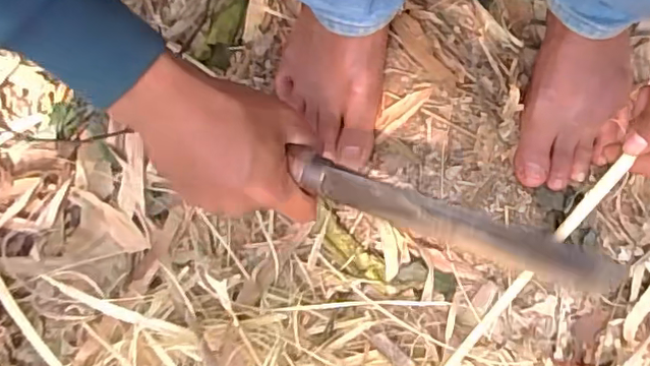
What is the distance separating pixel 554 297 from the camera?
44.4 centimetres

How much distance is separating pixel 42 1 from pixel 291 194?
0.167 metres

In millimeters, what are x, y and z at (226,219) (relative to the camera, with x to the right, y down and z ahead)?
(-77, 30, 518)

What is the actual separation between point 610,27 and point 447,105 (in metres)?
0.144

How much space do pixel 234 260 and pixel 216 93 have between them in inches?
6.89

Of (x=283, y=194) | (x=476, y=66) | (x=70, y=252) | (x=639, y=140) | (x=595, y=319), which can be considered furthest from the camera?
(x=70, y=252)

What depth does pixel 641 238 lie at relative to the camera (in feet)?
1.399

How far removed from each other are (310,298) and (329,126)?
0.142 metres

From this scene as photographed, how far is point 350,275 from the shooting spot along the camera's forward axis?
48.3 cm

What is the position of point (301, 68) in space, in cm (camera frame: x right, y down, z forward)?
(-1.5, -9.5, 49.2)

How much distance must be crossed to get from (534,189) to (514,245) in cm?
10.3

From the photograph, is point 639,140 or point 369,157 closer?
point 639,140

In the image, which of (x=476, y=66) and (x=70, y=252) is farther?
(x=70, y=252)

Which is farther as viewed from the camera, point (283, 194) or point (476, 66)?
point (476, 66)

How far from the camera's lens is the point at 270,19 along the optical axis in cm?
53.3

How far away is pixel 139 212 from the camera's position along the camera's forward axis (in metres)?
0.530

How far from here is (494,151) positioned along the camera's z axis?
45.8 cm

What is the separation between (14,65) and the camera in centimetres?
56.7

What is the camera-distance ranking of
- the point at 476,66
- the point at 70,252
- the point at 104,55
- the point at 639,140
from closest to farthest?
the point at 639,140, the point at 104,55, the point at 476,66, the point at 70,252

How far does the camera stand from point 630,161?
1.083ft

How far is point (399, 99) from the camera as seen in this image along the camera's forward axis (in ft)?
1.600

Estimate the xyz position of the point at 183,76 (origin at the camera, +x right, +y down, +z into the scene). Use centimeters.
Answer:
(-7.9, -6.3, 37.0)

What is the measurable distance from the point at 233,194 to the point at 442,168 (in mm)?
171
